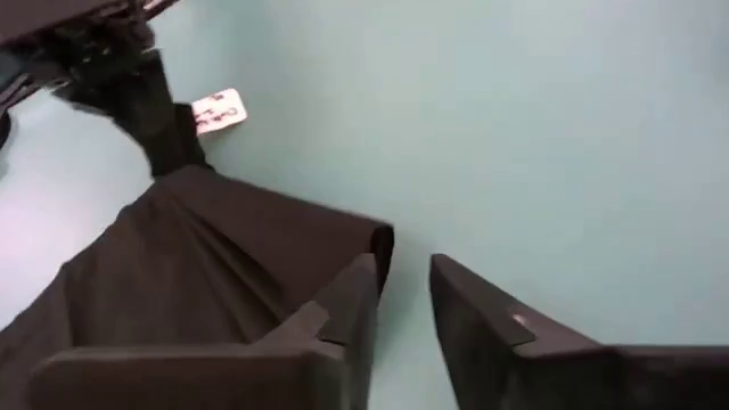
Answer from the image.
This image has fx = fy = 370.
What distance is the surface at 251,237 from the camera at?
About 0.207 meters.

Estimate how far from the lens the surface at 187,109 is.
It's about 0.239 meters away.

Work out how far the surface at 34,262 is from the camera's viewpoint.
I'd say 0.309 meters.

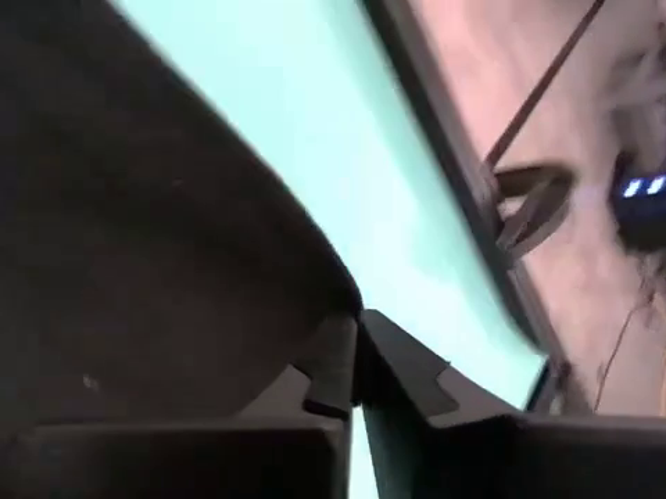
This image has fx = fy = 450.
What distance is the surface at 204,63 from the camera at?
About 0.174 meters.

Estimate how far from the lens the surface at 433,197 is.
It's about 0.263 meters away.

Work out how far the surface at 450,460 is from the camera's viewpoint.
I'd say 0.052 meters.

